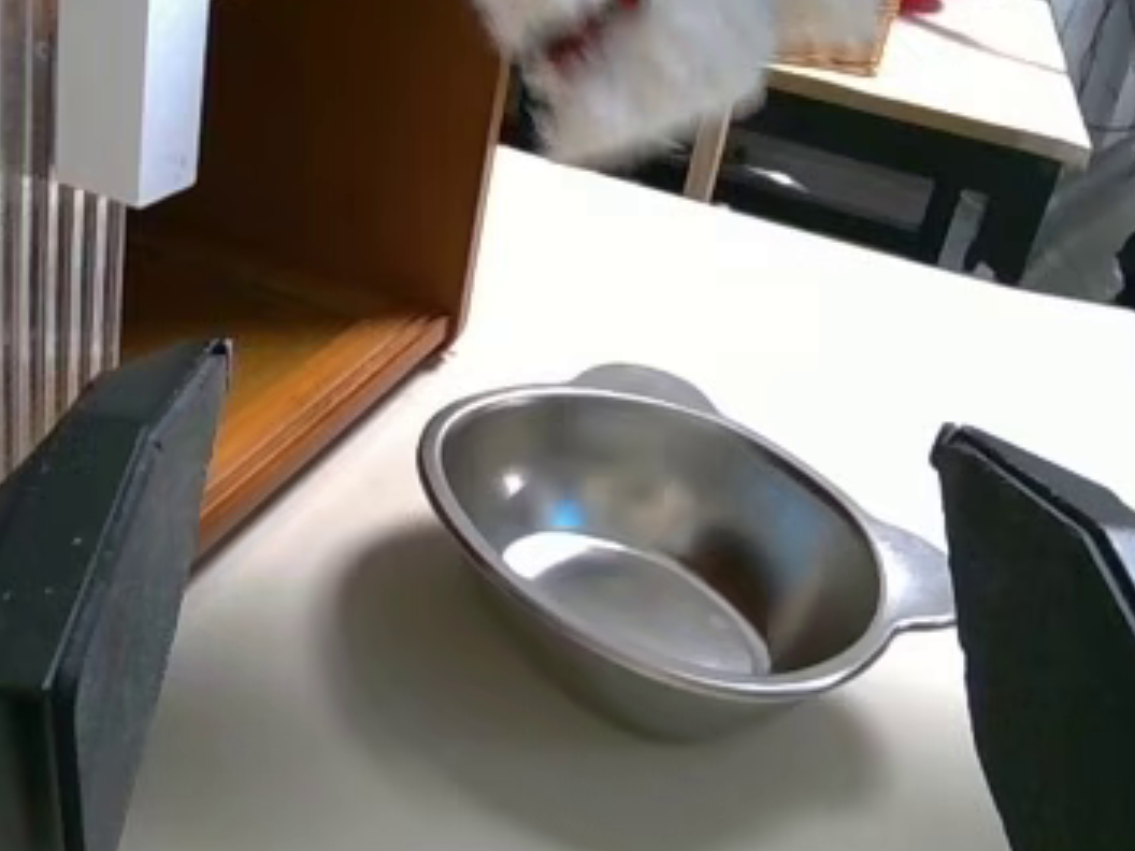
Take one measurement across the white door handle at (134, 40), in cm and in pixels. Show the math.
True size ≈ 2.4 cm
Opposite edges: (55, 38), (203, 42)
Apparent size = √((203 - 55)² + (42 - 38)²) = 148 px
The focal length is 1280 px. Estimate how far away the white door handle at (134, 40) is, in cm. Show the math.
Distance from the camera = focal length · true size / apparent size = 1280 · 2.4 / 148 = 20.8 cm
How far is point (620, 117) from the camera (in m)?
0.292
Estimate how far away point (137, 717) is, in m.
0.082
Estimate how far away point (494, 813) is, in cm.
30.3
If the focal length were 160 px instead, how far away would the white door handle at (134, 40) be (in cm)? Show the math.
Distance from the camera = focal length · true size / apparent size = 160 · 2.4 / 148 = 2.6 cm
